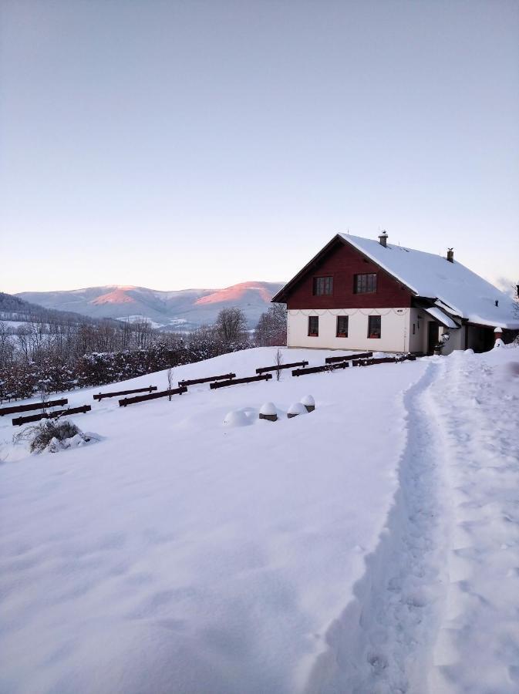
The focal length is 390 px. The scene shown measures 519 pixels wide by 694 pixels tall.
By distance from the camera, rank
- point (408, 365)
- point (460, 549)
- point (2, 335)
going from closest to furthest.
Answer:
point (460, 549), point (408, 365), point (2, 335)

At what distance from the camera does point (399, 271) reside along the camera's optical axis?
23.0 m

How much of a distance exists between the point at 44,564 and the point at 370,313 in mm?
22062

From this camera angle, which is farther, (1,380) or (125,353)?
(125,353)

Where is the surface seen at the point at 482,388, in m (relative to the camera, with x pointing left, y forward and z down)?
(-6.21, 10.94, 1.15)

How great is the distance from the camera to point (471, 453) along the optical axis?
21.8 ft

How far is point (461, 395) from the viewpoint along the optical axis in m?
10.6

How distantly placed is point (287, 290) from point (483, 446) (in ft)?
68.8

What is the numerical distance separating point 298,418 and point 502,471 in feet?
14.9

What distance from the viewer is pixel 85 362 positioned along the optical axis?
25.0 meters

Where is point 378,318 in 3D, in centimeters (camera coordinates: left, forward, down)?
(-711, 2352, -169)

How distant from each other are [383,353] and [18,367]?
2166 cm

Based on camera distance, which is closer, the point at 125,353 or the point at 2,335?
the point at 125,353

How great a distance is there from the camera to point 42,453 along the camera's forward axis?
889cm

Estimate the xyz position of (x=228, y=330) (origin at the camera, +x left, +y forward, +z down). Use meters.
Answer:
(3.99, 50.75, -2.14)

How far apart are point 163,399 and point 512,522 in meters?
12.8

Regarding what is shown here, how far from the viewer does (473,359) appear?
1545cm

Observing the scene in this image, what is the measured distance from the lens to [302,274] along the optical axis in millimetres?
26328

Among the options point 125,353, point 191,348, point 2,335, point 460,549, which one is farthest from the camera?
point 2,335

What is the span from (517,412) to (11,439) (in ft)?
44.2

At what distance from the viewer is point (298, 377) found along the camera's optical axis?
1658 cm

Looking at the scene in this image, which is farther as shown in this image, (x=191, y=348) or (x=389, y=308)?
(x=191, y=348)

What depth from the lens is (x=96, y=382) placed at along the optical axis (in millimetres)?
25656
